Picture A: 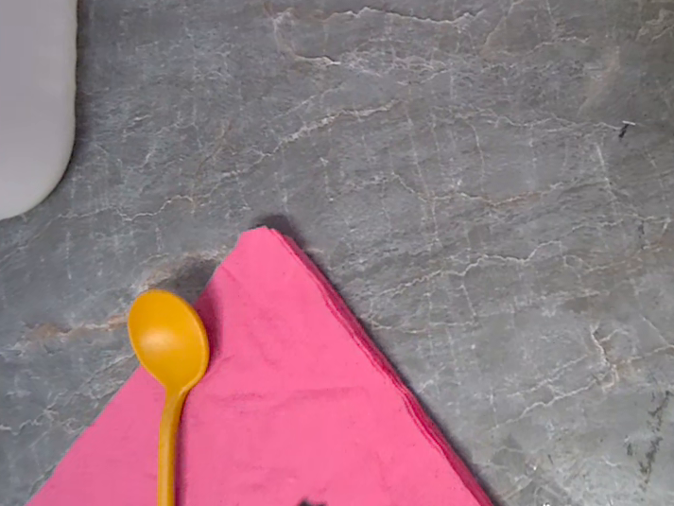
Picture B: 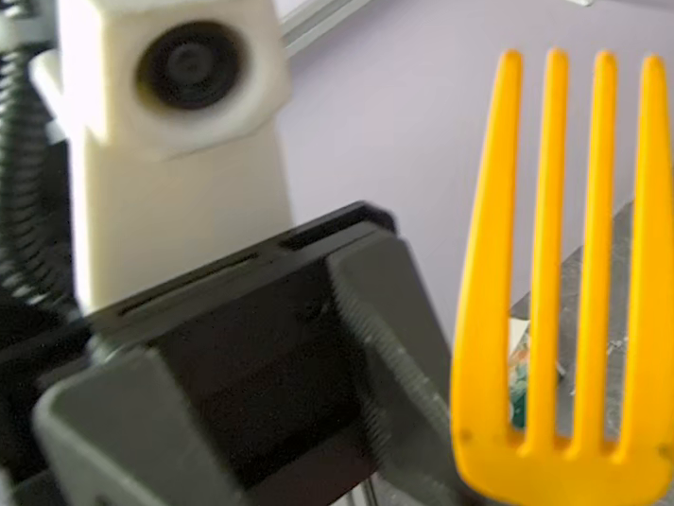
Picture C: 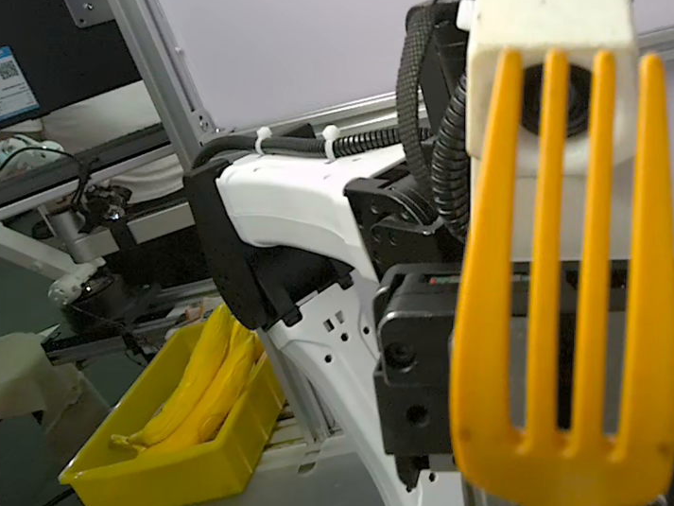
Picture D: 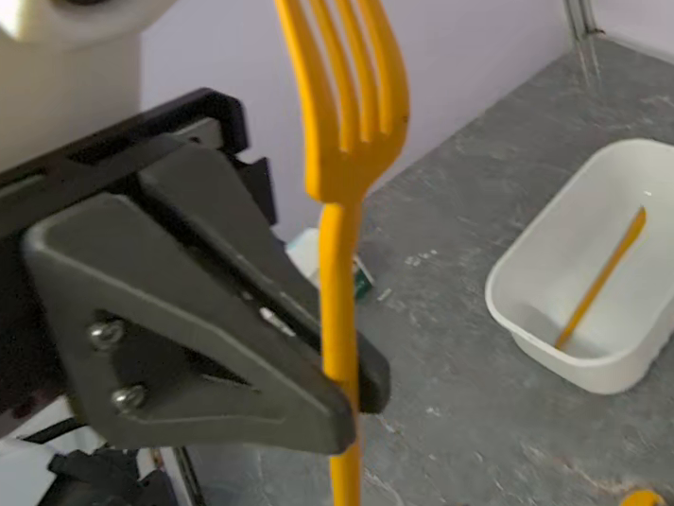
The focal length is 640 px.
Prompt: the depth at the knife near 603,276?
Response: Roughly 585 mm.

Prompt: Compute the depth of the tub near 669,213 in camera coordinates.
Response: Roughly 590 mm.

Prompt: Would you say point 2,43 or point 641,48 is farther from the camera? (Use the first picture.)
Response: Point 2,43.

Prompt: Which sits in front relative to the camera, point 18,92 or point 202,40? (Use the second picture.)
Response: Point 202,40.

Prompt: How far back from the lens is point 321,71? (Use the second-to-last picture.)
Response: Roughly 721 mm.

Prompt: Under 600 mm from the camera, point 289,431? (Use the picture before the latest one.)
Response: No.

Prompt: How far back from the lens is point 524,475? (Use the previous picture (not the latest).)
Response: Roughly 75 mm.

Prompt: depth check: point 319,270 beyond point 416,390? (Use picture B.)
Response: Yes.

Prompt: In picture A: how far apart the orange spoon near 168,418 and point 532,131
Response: Roughly 201 mm.

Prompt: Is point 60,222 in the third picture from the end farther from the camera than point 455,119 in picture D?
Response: No.

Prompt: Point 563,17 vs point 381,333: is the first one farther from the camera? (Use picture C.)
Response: No.

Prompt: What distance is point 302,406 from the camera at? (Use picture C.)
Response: Roughly 909 mm.

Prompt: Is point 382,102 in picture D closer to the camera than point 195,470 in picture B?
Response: Yes.

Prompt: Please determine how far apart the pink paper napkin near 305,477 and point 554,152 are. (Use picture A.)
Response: Roughly 166 mm.

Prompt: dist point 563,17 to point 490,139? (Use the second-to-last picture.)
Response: Roughly 31 mm.

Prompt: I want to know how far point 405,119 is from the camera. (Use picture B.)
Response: Roughly 698 mm.

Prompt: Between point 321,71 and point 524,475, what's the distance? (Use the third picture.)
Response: Roughly 680 mm.

